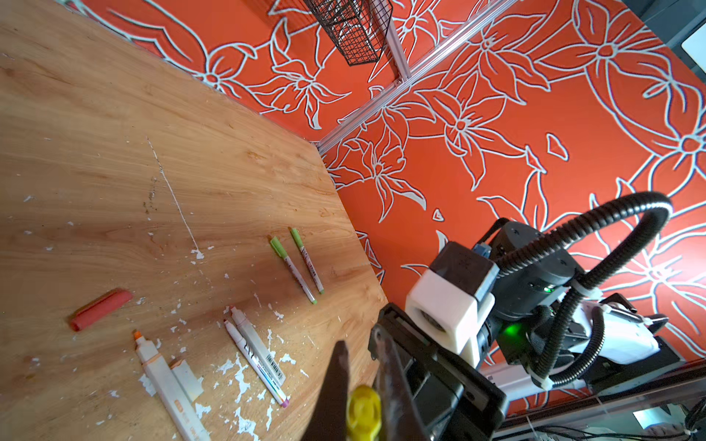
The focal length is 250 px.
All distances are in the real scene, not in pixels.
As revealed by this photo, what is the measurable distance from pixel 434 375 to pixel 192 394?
9.25 inches

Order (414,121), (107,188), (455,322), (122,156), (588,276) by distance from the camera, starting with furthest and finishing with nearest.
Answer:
(414,121) → (122,156) → (107,188) → (588,276) → (455,322)

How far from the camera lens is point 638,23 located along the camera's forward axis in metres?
0.635

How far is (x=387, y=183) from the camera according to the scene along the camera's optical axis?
88.4 cm

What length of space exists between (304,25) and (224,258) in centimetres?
50.3

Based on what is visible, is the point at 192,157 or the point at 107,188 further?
the point at 192,157

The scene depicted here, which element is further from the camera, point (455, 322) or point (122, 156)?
point (122, 156)

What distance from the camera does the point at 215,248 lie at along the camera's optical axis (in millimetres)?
352

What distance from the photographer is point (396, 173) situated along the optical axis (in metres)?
0.874

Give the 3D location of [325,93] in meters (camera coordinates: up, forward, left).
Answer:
(0.342, 0.766, 0.103)

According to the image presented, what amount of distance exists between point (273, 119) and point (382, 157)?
15.03 inches

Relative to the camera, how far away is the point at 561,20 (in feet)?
2.309

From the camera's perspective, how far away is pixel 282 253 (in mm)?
457

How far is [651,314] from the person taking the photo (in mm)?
604

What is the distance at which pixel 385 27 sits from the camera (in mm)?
617

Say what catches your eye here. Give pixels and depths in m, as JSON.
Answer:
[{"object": "barcode label", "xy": [273, 365], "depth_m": 0.330}, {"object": "red cap", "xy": [102, 309], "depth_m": 0.218}]

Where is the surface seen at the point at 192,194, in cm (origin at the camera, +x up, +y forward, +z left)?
(2.4, 36.5, 24.4)

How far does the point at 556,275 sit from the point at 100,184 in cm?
44.4
